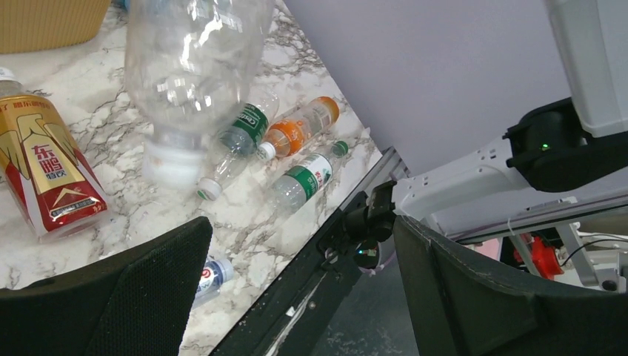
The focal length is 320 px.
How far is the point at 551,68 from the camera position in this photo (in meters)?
0.603

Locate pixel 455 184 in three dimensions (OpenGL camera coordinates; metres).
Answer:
(0.197, -0.003, -0.454)

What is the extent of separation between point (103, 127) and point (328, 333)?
460mm

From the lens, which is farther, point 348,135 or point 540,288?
point 348,135

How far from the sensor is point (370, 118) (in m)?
0.858

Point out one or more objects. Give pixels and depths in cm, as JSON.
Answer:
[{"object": "gold-red drink carton", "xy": [44, 163], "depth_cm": 30.7}]

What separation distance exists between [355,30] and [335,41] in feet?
0.203

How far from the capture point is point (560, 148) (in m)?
0.355

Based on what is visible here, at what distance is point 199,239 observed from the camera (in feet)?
0.442

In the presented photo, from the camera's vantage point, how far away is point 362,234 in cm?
60.8

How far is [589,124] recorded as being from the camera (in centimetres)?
32.8

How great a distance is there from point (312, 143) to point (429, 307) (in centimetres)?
57.9

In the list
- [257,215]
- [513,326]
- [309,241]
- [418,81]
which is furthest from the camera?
[418,81]

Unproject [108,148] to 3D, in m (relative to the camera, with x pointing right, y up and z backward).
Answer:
(-0.269, 0.043, -0.411)

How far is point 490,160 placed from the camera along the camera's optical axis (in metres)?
0.418

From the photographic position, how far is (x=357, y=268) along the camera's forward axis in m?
0.634

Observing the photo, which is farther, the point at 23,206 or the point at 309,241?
the point at 309,241

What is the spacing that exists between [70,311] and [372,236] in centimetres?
55.6
